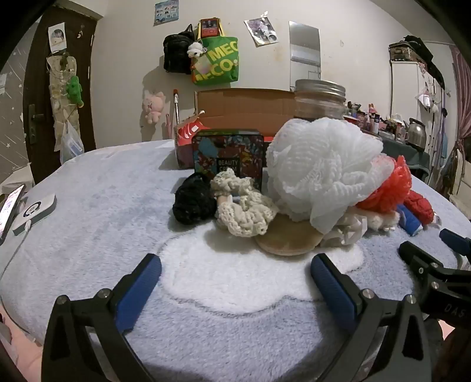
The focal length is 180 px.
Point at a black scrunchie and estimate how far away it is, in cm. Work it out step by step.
Pixel: (192, 202)
Endpoints: (172, 205), (212, 193)
Apparent size = sqrt((212 - 172)**2 + (205 - 193)**2) = 42 px
Physical size ~ 3.4 cm
Depth = focal length * physical size / apparent size = 180 * 3.4 / 42 = 14.6 cm
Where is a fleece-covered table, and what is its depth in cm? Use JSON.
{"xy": [88, 188], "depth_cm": 20.7}
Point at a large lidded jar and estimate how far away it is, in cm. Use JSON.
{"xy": [319, 100], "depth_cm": 13.7}
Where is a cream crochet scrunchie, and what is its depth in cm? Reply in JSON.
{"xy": [244, 206], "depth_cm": 12.9}
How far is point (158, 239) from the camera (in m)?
0.128
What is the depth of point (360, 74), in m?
1.098
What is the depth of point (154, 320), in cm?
7.3
